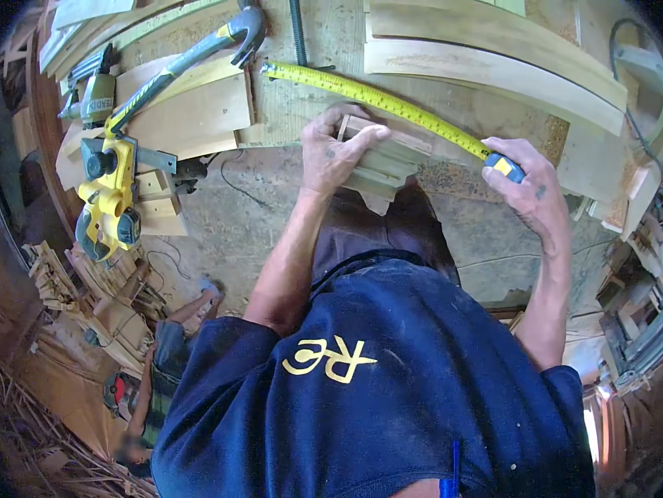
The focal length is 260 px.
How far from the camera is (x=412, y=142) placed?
29.9 centimetres

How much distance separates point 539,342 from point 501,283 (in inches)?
59.38

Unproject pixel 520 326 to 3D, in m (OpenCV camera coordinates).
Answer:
(0.274, 0.108, 0.284)

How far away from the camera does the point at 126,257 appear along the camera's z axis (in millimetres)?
1640

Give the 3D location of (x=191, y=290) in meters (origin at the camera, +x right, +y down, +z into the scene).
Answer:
(-1.178, 0.340, 1.899)

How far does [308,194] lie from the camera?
1.104ft

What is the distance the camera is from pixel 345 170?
314mm

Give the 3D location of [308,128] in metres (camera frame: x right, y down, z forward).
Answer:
(-0.028, -0.150, 0.295)

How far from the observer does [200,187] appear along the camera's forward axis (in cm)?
132.8

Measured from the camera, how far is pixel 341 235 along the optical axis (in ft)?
1.727

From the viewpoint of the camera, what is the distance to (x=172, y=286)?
6.314 ft

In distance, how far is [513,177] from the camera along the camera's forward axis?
241 mm

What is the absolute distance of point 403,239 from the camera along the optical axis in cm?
56.4
